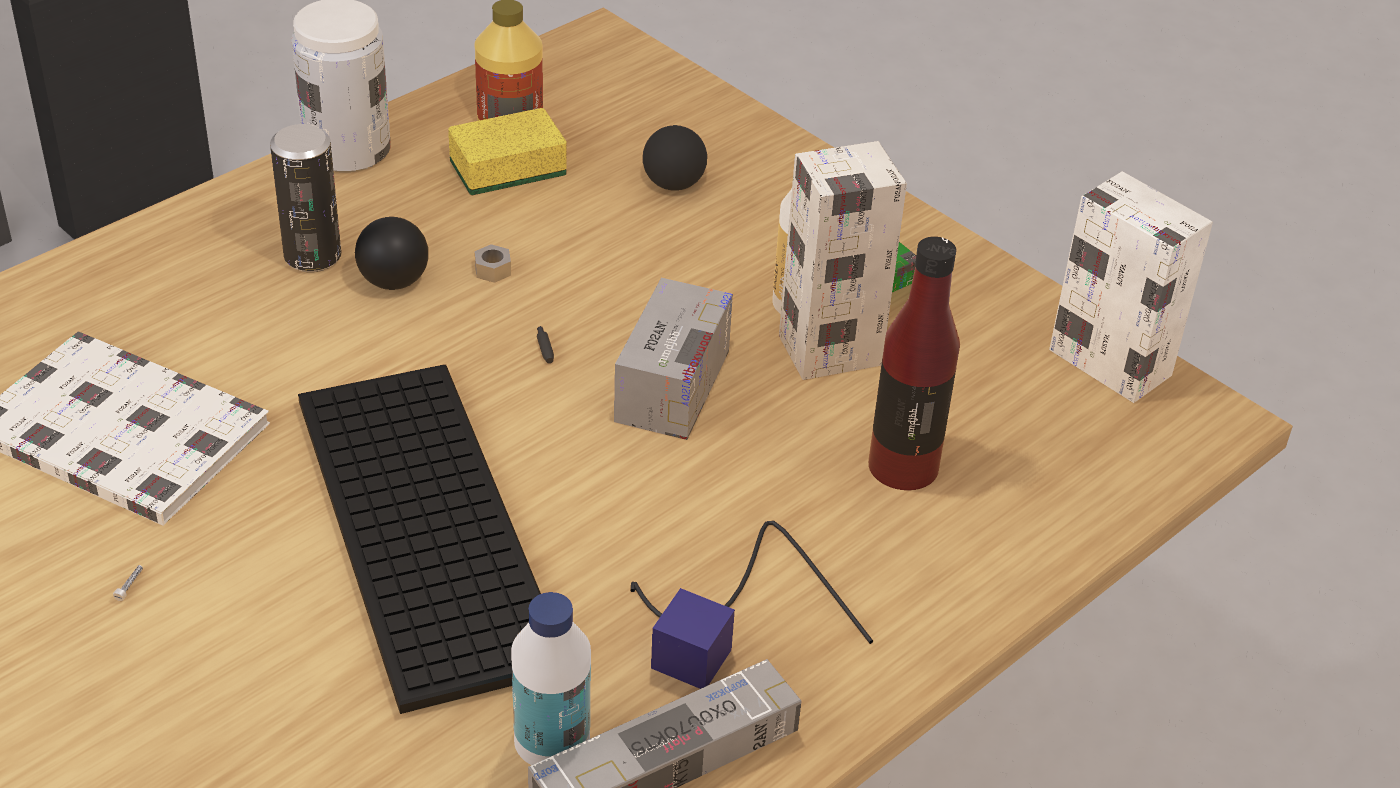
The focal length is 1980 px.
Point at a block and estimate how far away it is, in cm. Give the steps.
Position in the image: (692, 639)
Edge pixels: (675, 678), (708, 599)
Size in pixels = √((708 - 675)² + (678 - 599)²) = 86 px
Real size ≈ 6.4 cm
Depth = focal length × real size / size in pixels = 1980 × 6.4 / 86 = 147.3 cm
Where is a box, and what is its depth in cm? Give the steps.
Position in the image: (1129, 285)
Edge pixels: (1101, 382), (1152, 188)
Size in pixels = √((1152 - 1101)² + (382 - 188)²) = 201 px
Real size ≈ 18.3 cm
Depth = focal length × real size / size in pixels = 1980 × 18.3 / 201 = 180.3 cm
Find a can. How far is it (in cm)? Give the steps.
Position in the image: (306, 197)
Edge pixels: (298, 124), (313, 271)
Size in pixels = √((313 - 298)² + (271 - 124)²) = 148 px
Real size ≈ 13.9 cm
Depth = focal length × real size / size in pixels = 1980 × 13.9 / 148 = 186.0 cm
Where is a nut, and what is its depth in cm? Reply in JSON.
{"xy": [492, 263], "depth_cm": 183.1}
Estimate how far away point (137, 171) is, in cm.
305.1
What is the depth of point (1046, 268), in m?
3.104
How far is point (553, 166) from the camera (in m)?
1.954
